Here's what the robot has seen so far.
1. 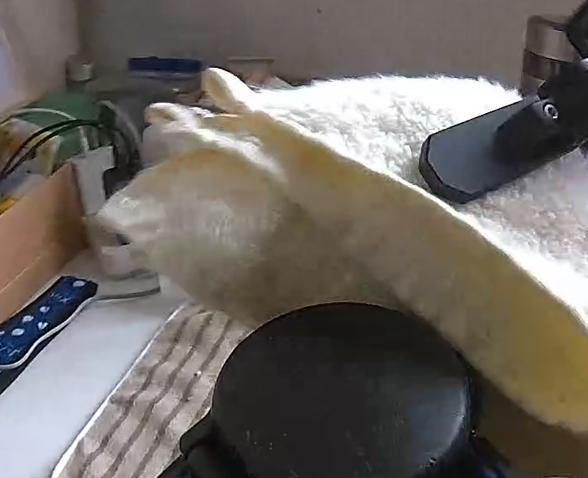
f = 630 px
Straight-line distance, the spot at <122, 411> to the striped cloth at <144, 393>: 2.2 cm.
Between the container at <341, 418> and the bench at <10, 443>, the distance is 35.7 cm.
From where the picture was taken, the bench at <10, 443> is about 38.3 cm away.
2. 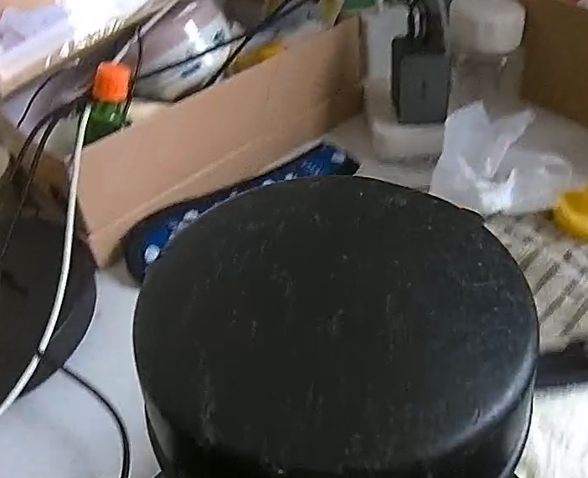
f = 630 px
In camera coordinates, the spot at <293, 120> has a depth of 49.1 cm.
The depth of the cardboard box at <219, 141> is 44.8 cm.
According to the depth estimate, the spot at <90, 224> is 40.3 cm from the camera.
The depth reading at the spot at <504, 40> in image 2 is 48.4 cm.
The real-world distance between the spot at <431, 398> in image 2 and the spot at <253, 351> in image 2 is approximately 2.4 cm.
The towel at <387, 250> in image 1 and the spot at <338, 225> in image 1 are 1.2 cm apart.
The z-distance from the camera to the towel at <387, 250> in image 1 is 13.8 cm.
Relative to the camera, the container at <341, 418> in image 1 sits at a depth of 10.9 cm.
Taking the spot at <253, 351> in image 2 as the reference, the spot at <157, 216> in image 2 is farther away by 35.2 cm.
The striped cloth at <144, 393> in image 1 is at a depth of 42.4 cm.
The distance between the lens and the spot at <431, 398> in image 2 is 7.5 cm.
